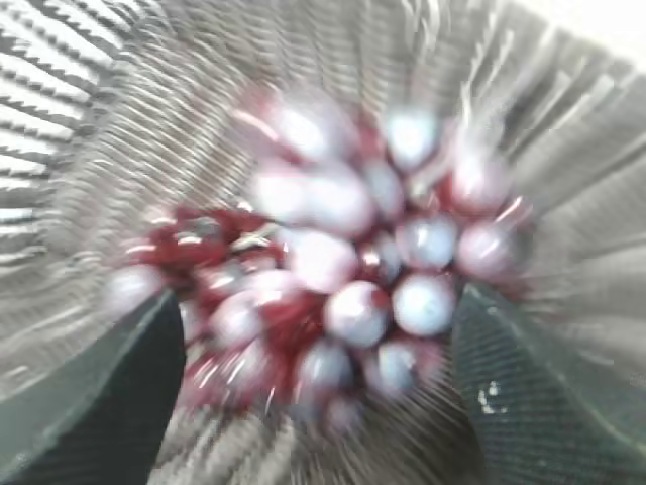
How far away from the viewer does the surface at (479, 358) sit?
10.3 centimetres
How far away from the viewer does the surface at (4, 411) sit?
7.3 centimetres
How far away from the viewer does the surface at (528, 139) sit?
18.2 centimetres
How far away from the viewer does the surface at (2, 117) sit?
26.2 centimetres
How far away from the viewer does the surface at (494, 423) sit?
9.8 centimetres
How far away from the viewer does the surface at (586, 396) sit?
7.4 centimetres
